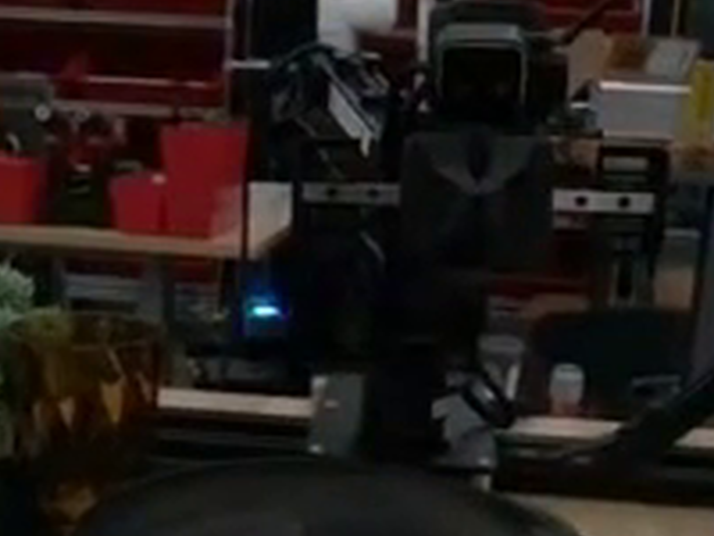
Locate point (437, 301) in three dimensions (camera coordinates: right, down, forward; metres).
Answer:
(0.043, 0.020, 0.637)

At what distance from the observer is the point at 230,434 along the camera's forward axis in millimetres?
796

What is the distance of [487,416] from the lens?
2.506 ft

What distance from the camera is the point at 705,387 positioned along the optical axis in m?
0.74

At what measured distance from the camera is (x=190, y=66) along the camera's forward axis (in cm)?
442.6

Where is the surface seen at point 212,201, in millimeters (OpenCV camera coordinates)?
(-307, -134, 2460)

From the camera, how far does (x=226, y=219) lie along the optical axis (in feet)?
8.15

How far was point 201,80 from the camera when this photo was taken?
4423 millimetres

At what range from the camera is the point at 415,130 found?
0.64 m

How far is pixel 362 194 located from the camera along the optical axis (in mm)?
631

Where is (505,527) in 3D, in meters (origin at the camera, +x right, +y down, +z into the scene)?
(0.083, 0.145, 0.639)

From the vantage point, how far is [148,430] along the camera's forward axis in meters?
0.72
